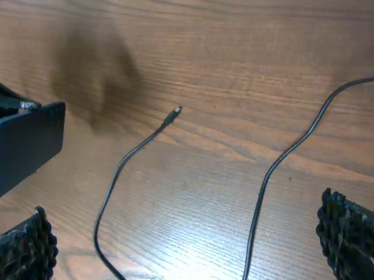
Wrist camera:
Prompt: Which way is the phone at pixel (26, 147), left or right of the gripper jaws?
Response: Left

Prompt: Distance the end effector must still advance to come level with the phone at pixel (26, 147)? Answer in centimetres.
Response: 18.2 centimetres

